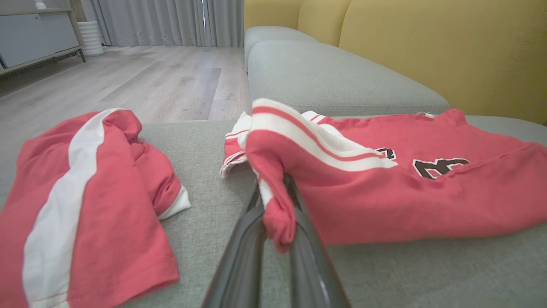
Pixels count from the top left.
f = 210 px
Looking at this photo, what's the depth of the surface at 103,77?
[A] 0.881 metres [B] 6.556 metres [C] 1.720 metres [D] 3.358 metres

[C] 1.720 metres

Tell me how far into the scene the surface at 158,13 sits, measured from the camera.
[A] 1.293 metres [B] 13.246 metres [C] 2.808 metres [D] 6.099 metres

[C] 2.808 metres

Which is closest to the camera between the surface at 327,275 and the surface at 425,227?
[A] the surface at 425,227 [B] the surface at 327,275

[B] the surface at 327,275

